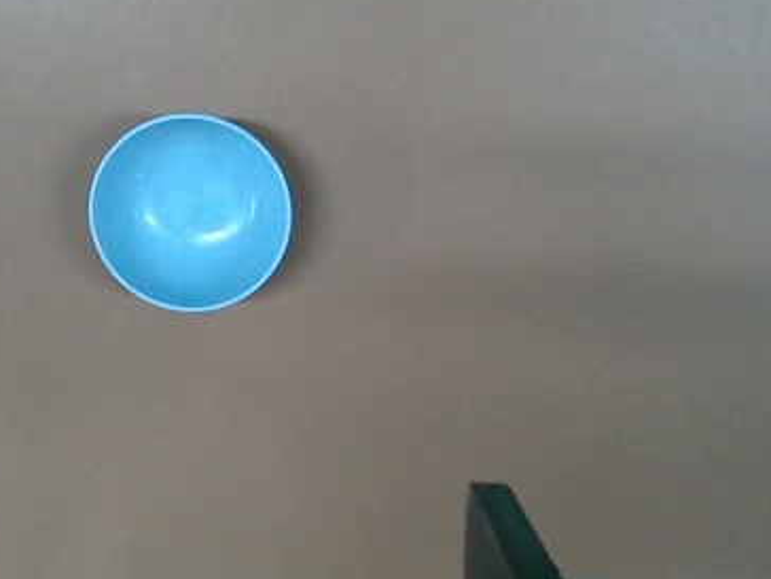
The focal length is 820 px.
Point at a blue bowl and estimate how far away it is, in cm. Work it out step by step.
Pixel: (189, 206)
Endpoints: (90, 213), (291, 213)
Size in the image = 291 - 90 = 201 px
Real size ~ 13.7 cm
Depth = focal length * real size / size in the image = 820 * 13.7 / 201 = 55.9 cm
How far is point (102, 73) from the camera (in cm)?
58.2
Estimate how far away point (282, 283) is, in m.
0.611
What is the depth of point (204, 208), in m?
0.593
